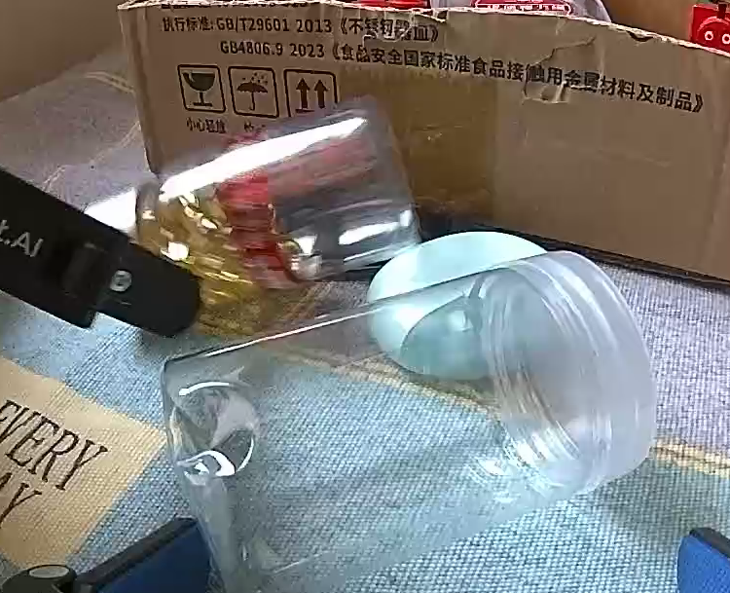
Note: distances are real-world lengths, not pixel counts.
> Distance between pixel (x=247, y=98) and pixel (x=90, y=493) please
~15.3 centimetres
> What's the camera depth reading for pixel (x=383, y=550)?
~15.2 centimetres
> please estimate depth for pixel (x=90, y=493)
~16.9 centimetres
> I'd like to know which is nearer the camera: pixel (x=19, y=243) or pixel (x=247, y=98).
Pixel (x=19, y=243)
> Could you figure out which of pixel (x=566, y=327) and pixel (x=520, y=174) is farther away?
Pixel (x=520, y=174)
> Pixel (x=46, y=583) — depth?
~8.5 centimetres
